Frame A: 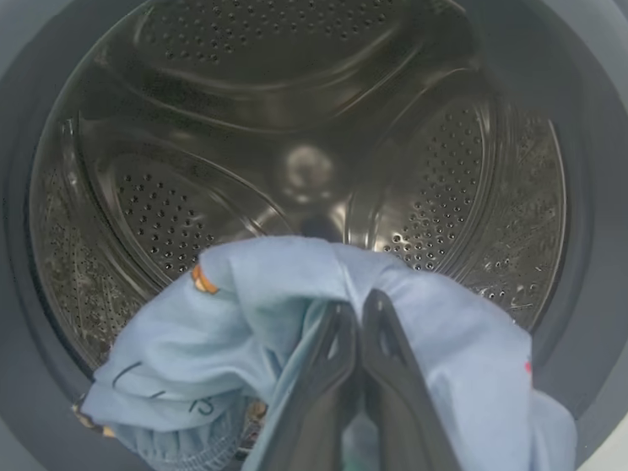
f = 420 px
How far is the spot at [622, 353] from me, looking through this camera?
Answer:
17.0 centimetres.
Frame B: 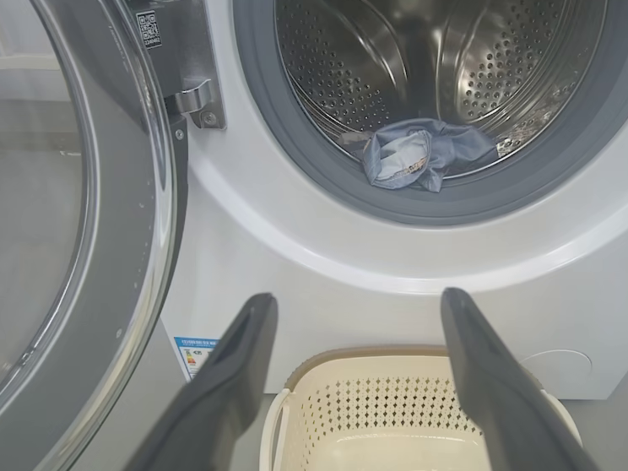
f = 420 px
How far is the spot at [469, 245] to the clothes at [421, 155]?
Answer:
10.4 centimetres.
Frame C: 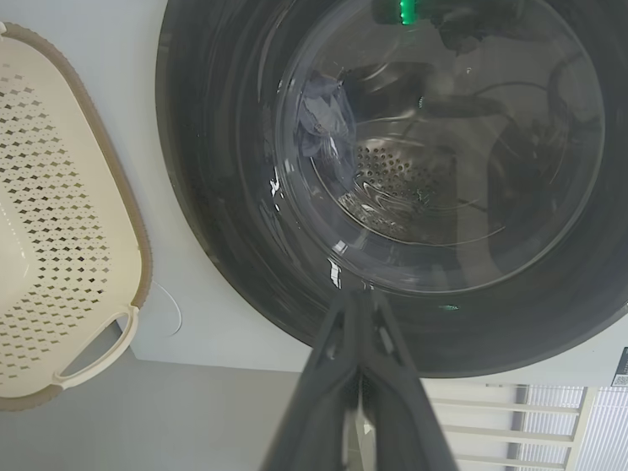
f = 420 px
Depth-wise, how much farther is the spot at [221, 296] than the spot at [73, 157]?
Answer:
6.8 centimetres.
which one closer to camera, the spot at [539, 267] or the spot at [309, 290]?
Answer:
The spot at [539, 267].
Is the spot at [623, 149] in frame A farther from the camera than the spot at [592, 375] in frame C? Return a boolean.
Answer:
False
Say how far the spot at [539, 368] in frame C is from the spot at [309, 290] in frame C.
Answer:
27.6 centimetres.
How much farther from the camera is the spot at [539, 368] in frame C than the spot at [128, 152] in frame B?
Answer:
23.3 centimetres.
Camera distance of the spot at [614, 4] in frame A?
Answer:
11.6 centimetres.
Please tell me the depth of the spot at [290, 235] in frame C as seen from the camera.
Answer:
41.8 centimetres.
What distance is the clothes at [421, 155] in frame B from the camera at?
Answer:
41.7 centimetres.
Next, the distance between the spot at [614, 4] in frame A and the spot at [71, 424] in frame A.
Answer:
28.2 centimetres.
